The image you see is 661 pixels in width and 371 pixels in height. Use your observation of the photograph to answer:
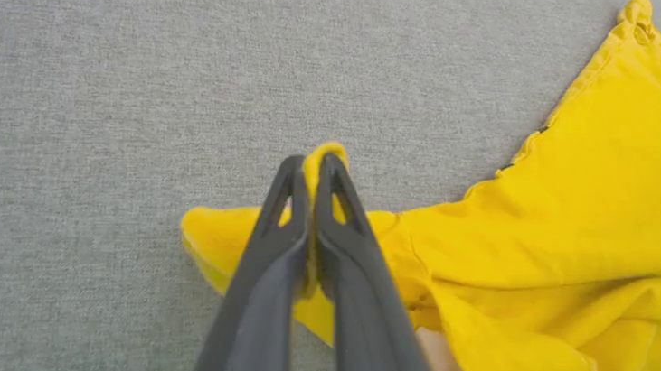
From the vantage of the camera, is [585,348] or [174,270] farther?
[585,348]

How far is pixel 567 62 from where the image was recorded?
11.31 inches

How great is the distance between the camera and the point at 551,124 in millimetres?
247

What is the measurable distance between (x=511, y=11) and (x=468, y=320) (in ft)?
0.712

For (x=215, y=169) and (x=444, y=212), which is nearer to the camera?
(x=215, y=169)

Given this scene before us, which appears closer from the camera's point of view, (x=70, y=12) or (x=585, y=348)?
(x=70, y=12)

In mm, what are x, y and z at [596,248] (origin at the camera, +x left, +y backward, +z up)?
(-126, -220, -29)

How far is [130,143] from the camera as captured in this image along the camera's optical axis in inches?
6.66

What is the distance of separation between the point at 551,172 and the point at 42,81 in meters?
0.242

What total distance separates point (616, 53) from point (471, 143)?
156 mm

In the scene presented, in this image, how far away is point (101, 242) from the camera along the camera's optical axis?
155mm

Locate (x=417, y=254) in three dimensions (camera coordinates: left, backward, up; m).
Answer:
(-0.035, -0.187, -0.028)

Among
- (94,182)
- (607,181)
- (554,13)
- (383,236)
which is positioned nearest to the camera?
(94,182)

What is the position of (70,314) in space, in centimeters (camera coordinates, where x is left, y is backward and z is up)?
(8.8, -14.6, -4.4)

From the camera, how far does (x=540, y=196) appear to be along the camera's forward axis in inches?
8.83

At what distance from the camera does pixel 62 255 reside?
150 mm

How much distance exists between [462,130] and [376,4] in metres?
0.087

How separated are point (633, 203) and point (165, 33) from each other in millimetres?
258

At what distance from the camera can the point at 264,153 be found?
18.7 cm

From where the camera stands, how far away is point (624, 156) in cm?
26.0

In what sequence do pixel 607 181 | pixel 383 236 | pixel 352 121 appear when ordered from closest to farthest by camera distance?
pixel 383 236 < pixel 352 121 < pixel 607 181

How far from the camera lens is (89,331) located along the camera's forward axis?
14.7 centimetres

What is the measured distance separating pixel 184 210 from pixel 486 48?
0.201 m
